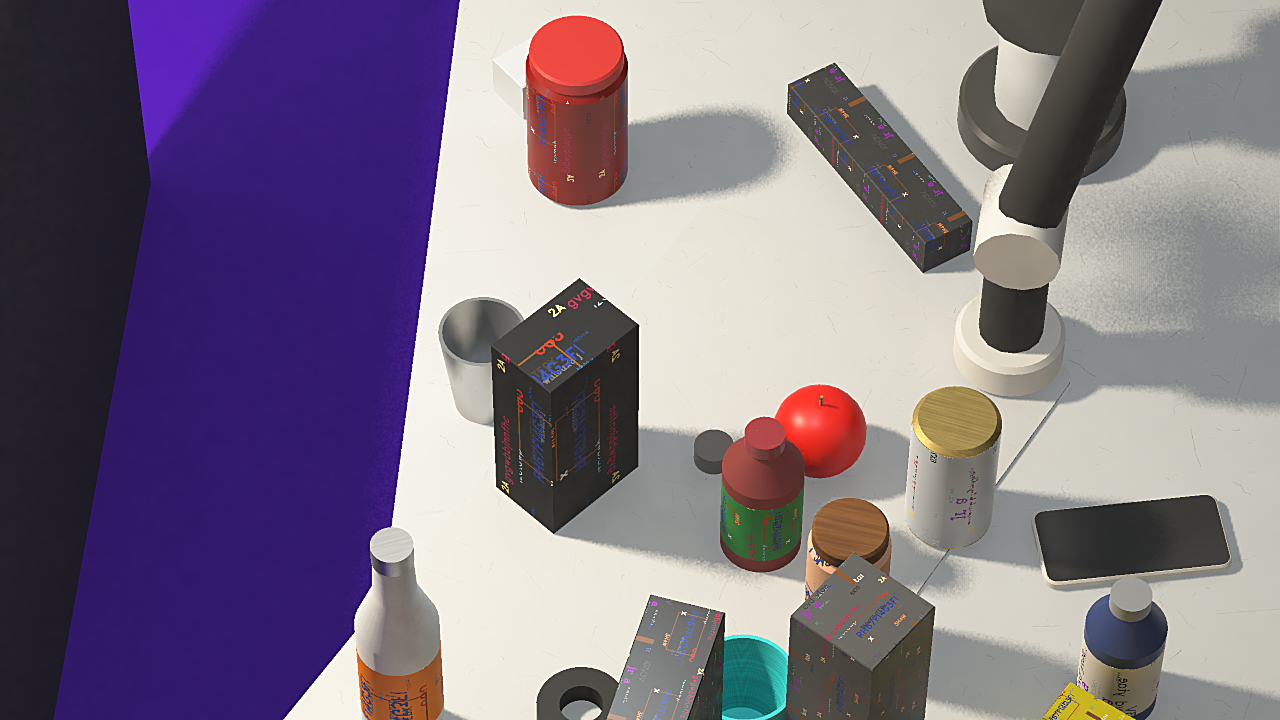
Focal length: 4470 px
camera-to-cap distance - 3.4 metres
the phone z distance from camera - 3.3 metres
